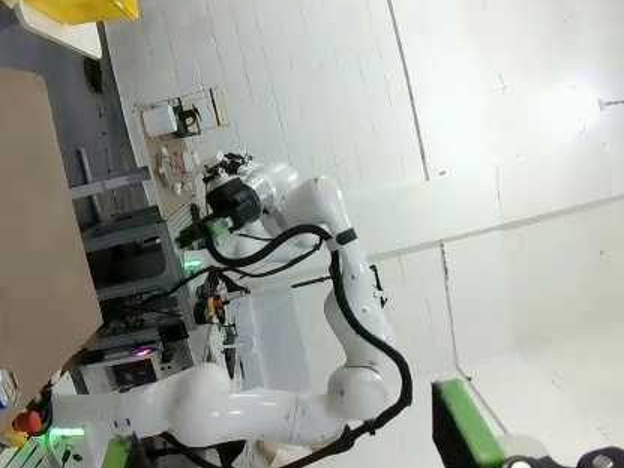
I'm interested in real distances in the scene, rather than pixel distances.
Operator: Tell me the distance between pixel (531,377) and pixel (458,116).
Robot: 2.27 m.
Operator: how far away is pixel (488,114) from the camera in this shot
Robot: 4.33 m.
Operator: Depth-wise, which is further back, pixel (287,306) or pixel (554,291)?
Robot: Pixel (554,291).
Operator: how far away is pixel (458,116) from the camera in this shot
Robot: 4.33 m.
Operator: Depth of pixel (531,377) from the viewer?
Robot: 4.27 m.
Operator: From this vantage point, how far off is pixel (114,57)?
Robot: 4.23 m.
Operator: Tell me how far into the scene pixel (536,162) sits, measured from the camera.
Robot: 4.41 m.
